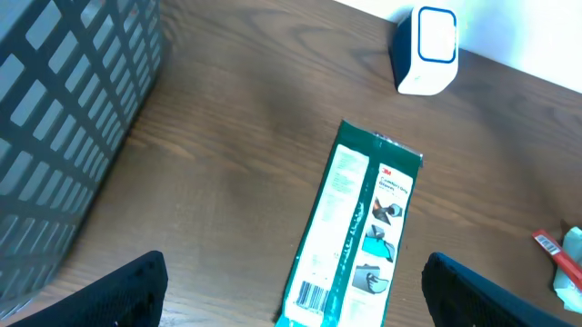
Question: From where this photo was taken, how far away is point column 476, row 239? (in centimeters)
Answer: 45.8 cm

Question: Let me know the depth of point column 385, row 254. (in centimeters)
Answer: 40.6 cm

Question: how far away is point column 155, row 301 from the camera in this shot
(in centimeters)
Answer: 8.8 cm

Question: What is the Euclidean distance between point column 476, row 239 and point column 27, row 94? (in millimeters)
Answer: 550 mm

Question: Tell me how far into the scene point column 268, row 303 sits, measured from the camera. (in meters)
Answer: 0.359 m

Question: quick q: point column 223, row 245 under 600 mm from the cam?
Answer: Yes

